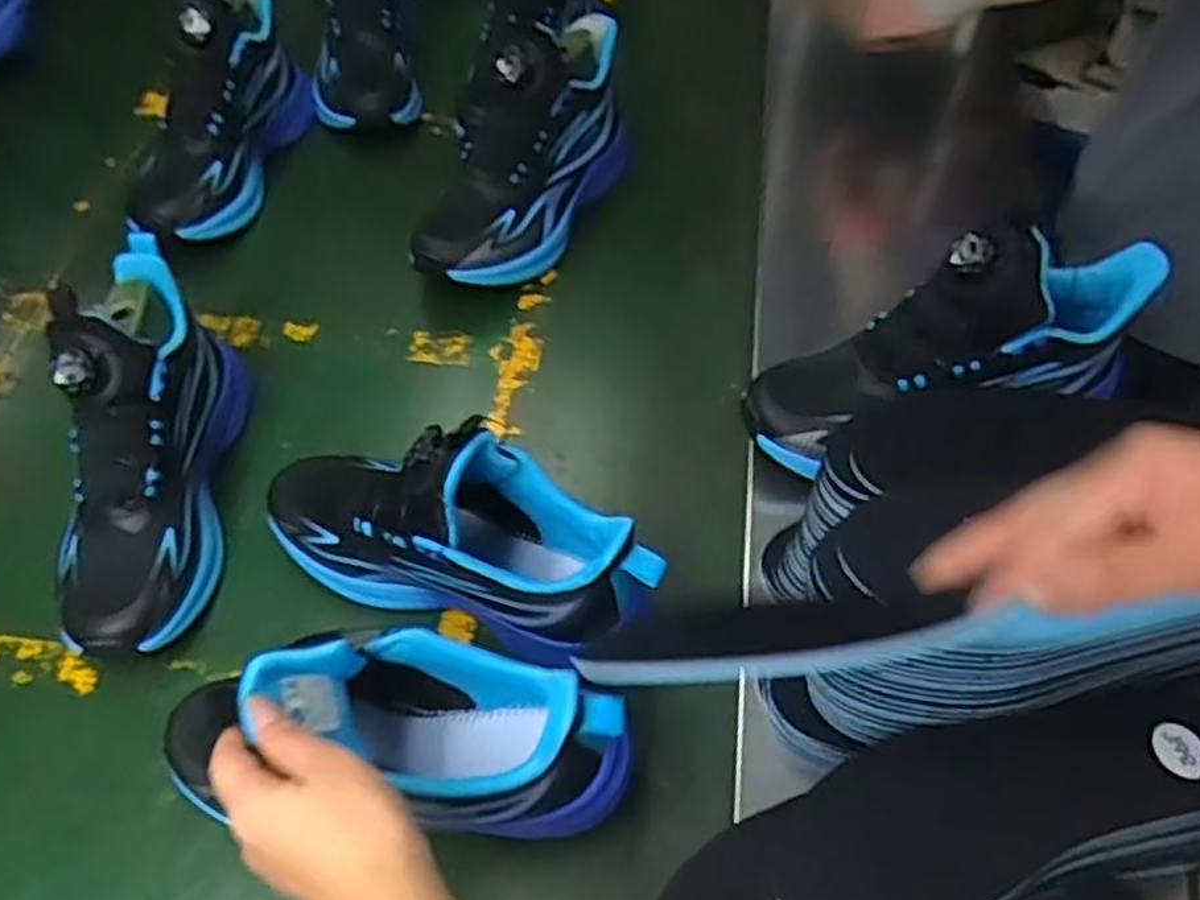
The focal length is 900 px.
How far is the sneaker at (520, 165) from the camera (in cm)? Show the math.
Edges: (604, 11), (481, 287)
Actual size across the view ≈ 24.4 cm
Size in the image = √((604 − 481)² + (287 − 11)²) = 302 px
Distance from the camera = focal length × actual size / size in the image = 900 × 24.4 / 302 = 72.7 cm
